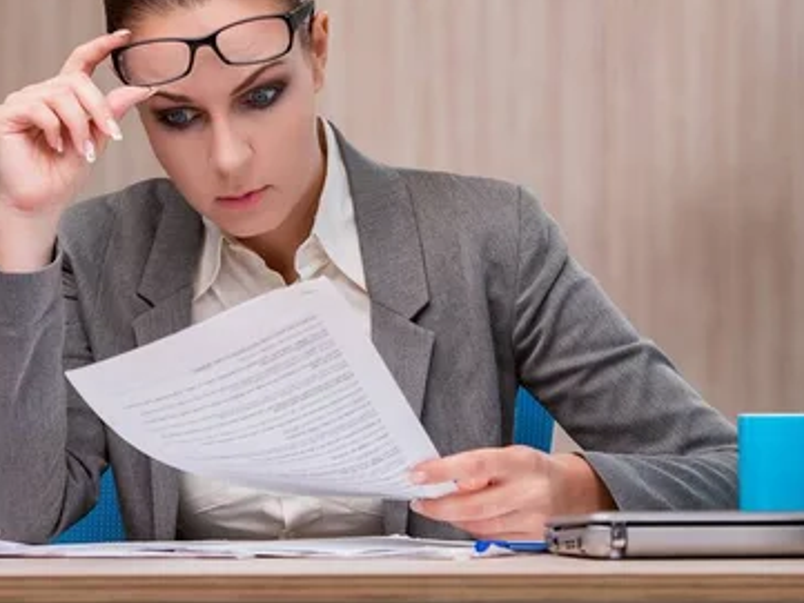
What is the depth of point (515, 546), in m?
2.31
